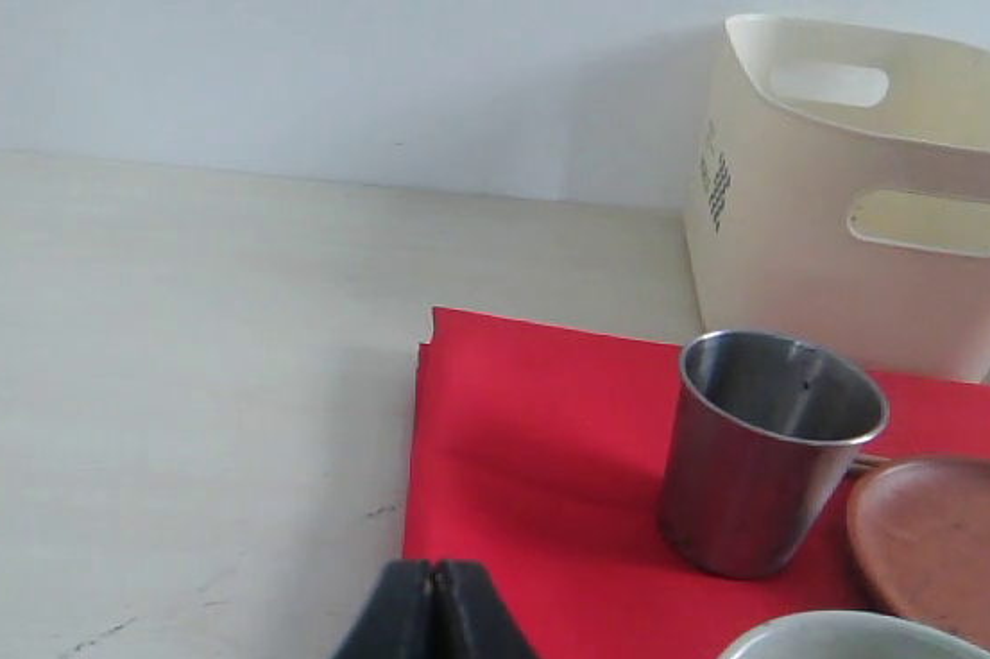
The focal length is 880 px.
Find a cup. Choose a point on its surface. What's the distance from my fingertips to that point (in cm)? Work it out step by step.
Where the fingertips would meet: at (443, 625), depth ≈ 12.0 cm
Cup: at (767, 448), depth ≈ 31.5 cm
Forward = object depth - fingertip depth = 31.5 - 12.0 = 19.5 cm
Right of the fingertips ≈ 11.8 cm
Down from the fingertips ≈ -1.1 cm
Distance = √(forward² + right² + down²) = √(19.5² + 11.8² + (-1.1)²) = 22.8 cm
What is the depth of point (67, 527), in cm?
36.2
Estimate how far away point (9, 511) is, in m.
0.367
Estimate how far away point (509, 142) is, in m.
0.652
